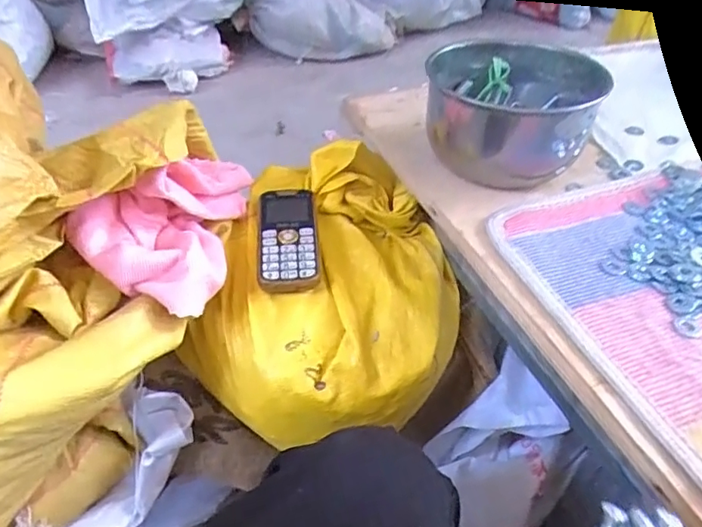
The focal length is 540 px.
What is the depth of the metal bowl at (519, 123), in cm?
55.0
